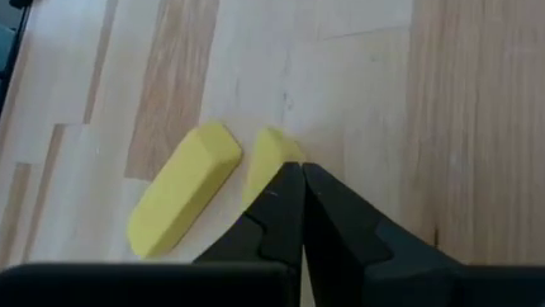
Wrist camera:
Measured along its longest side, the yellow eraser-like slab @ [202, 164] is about 61 millimetres.
